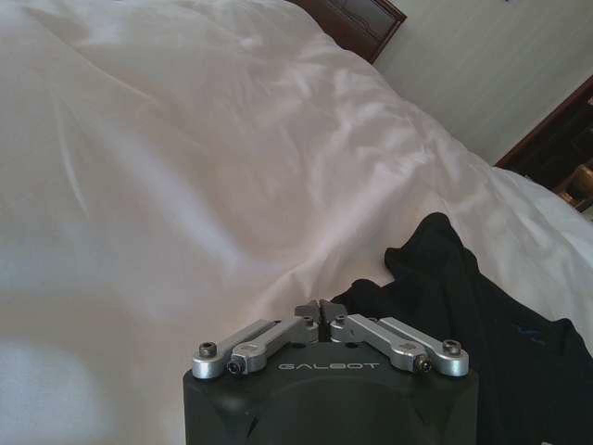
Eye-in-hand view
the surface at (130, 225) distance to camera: 17.6 cm
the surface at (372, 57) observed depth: 263.8 cm
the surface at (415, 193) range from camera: 49.2 cm
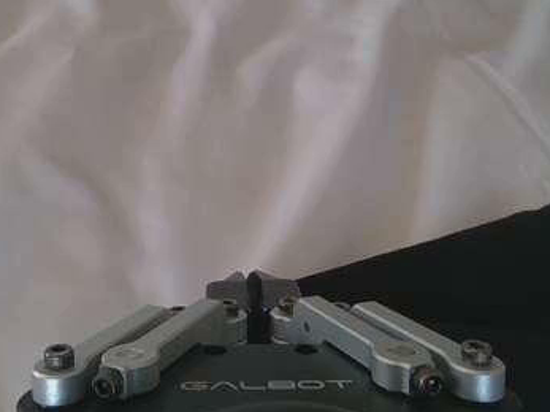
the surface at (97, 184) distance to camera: 27.6 cm
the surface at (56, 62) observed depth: 34.0 cm
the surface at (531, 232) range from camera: 27.7 cm
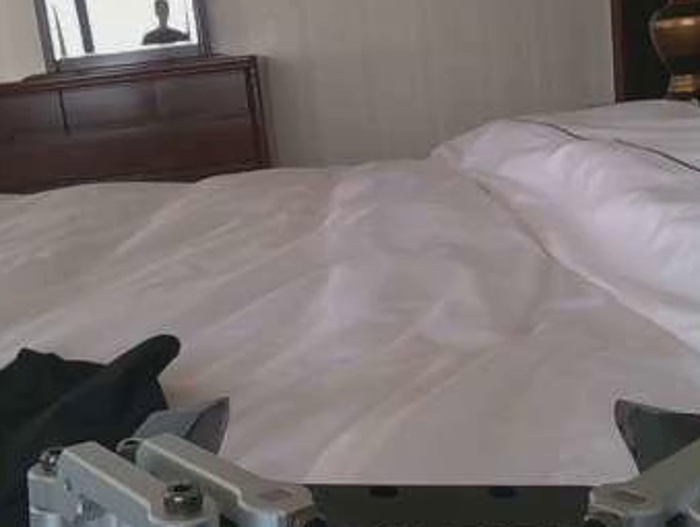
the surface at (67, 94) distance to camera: 310.3 cm
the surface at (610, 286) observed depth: 68.6 cm
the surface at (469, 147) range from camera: 147.9 cm
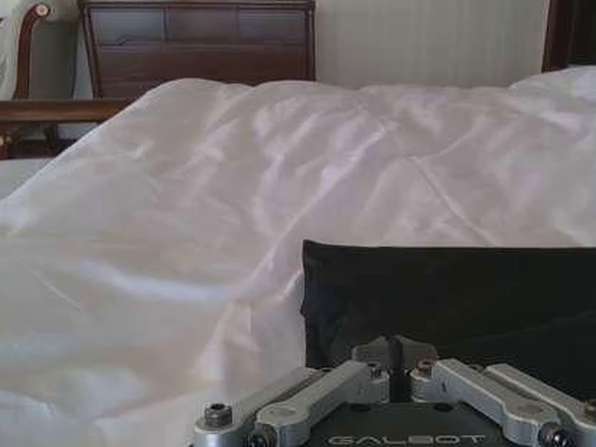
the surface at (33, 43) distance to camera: 271.7 cm
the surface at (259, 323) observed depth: 37.7 cm
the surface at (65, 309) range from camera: 37.8 cm
